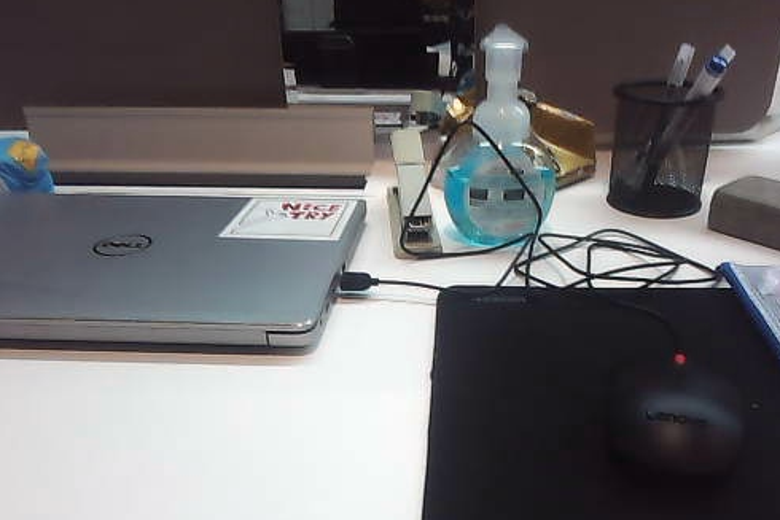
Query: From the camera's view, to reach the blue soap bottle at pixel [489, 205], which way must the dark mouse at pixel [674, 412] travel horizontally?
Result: Left
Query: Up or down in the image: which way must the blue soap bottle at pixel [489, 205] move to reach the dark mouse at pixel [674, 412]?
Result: Down
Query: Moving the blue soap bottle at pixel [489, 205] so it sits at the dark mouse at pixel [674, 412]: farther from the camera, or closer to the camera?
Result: Closer
